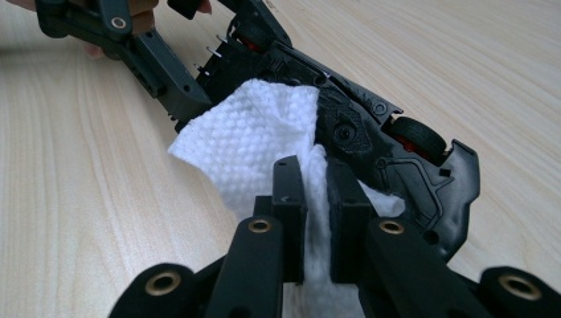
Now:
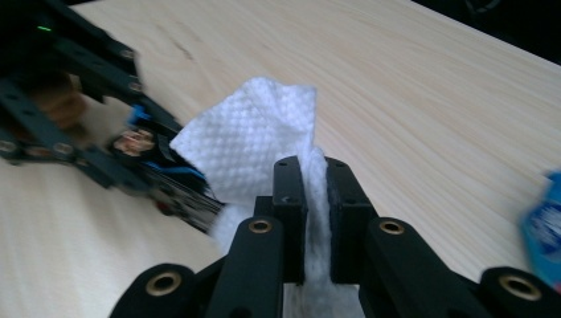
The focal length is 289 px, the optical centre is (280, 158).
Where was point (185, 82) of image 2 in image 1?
hidden
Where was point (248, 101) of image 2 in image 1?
moved
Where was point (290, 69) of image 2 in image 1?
[384, 20]
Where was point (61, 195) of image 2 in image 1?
[146, 129]
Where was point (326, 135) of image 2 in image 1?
[437, 87]
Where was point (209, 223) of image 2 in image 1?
hidden
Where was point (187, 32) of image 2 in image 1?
out of view
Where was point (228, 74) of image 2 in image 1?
[314, 23]
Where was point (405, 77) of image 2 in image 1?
[526, 31]
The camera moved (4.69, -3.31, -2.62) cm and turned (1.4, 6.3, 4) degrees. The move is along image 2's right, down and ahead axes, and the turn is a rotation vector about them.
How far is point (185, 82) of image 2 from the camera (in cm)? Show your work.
In image 1: hidden, so can't triangulate
Depth by eye ≈ 28.3 cm
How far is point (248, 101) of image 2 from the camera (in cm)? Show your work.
In image 1: it moved, so can't triangulate
Depth by eye ≈ 12.4 cm
